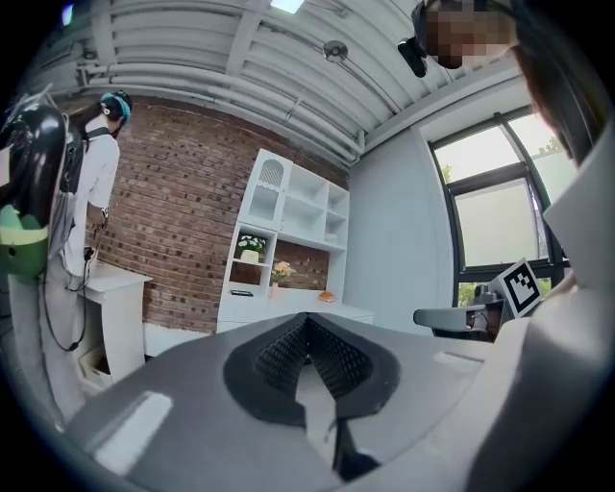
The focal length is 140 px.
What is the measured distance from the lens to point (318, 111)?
147.2cm

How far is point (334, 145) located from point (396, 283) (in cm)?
168.7

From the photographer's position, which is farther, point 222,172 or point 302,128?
point 302,128

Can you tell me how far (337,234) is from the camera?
58.63 inches

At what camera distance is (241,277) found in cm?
115.3

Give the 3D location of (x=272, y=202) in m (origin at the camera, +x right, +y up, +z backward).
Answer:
(-0.265, 0.317, -1.070)

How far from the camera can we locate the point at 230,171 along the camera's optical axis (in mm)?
1191

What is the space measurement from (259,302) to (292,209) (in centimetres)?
87.8

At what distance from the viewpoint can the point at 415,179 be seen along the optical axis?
1.195 metres

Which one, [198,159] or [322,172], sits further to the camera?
[322,172]

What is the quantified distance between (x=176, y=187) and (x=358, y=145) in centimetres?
205.4

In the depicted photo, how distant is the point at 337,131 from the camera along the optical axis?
137.1 cm

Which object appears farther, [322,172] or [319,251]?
[322,172]

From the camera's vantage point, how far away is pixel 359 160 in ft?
6.399

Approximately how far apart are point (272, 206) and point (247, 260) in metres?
0.447

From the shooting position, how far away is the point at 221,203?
1134 mm

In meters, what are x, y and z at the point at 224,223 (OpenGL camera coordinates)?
(-0.707, 0.173, -1.138)
